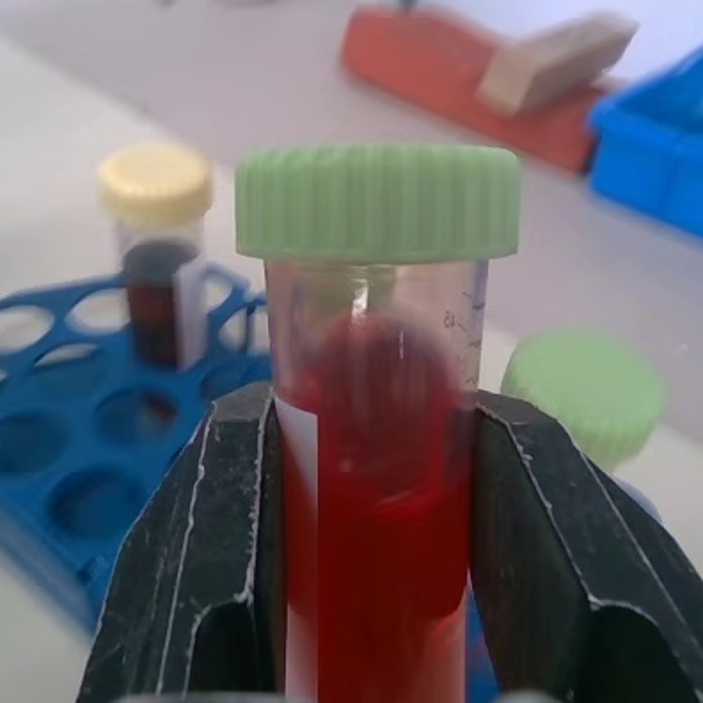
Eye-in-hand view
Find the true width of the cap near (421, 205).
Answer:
Around 1.2 centimetres, I'd say.
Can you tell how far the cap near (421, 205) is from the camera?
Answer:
The depth is 7.0 centimetres.
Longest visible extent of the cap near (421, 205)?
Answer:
Roughly 3.1 centimetres at its longest.
